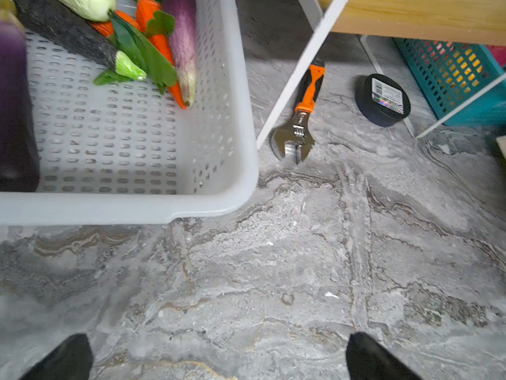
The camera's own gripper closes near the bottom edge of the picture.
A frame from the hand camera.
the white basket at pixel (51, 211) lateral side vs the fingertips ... left
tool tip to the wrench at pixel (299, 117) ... 32 centimetres
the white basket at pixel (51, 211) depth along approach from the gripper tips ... 7 centimetres
